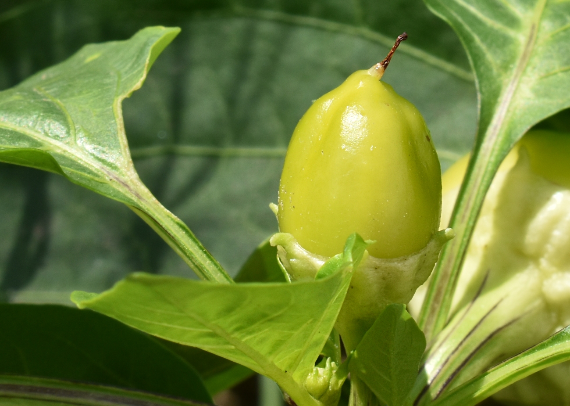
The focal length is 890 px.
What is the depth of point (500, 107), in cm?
12.7
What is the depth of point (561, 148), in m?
0.133
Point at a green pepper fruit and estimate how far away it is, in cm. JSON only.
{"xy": [361, 196], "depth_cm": 10.0}
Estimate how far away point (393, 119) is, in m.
0.099
